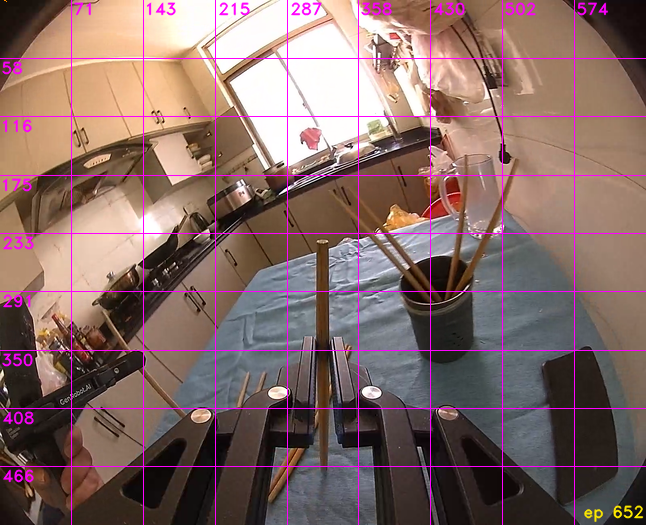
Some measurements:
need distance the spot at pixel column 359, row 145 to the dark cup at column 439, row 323 156.4 cm
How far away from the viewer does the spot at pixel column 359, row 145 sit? 146.7 cm
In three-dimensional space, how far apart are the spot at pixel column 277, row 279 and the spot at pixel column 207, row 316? 80.7 cm
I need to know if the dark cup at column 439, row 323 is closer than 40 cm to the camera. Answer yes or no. yes
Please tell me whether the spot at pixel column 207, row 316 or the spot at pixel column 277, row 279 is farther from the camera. the spot at pixel column 207, row 316
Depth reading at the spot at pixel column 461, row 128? 73.3 cm
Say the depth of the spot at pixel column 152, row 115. 118.5 cm
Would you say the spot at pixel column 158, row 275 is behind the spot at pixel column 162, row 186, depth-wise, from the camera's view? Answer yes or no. no
